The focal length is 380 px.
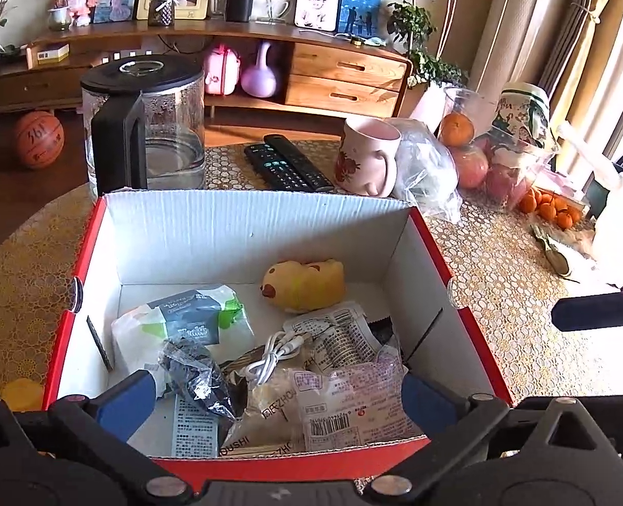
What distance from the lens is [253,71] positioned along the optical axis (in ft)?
5.011

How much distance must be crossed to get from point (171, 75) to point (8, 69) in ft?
5.519

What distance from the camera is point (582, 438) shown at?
0.069 meters

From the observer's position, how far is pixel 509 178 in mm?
611

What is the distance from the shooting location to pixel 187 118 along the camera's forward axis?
35.5 cm

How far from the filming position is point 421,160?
0.517 metres

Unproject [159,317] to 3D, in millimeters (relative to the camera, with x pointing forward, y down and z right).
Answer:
(264, 47, -111)

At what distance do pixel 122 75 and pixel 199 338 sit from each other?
0.844 feet

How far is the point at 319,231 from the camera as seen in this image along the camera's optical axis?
0.355 m

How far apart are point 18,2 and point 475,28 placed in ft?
7.511

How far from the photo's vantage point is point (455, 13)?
1.506 m

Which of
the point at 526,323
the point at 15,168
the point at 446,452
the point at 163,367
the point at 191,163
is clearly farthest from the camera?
the point at 15,168

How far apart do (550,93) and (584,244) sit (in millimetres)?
1222

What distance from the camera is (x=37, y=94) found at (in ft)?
4.272

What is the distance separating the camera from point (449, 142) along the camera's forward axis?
62.4 centimetres

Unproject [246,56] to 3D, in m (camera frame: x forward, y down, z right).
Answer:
(1.540, -0.881, -0.270)

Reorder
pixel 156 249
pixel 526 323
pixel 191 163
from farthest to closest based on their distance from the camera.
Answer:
pixel 526 323 → pixel 191 163 → pixel 156 249

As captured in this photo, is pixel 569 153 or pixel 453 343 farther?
pixel 569 153

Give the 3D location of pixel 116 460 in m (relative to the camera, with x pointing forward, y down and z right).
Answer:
(0.059, 0.040, -0.037)

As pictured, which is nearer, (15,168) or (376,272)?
(376,272)

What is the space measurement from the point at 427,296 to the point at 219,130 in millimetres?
1568

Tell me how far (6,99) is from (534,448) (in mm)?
2032

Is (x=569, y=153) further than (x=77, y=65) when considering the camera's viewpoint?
Yes
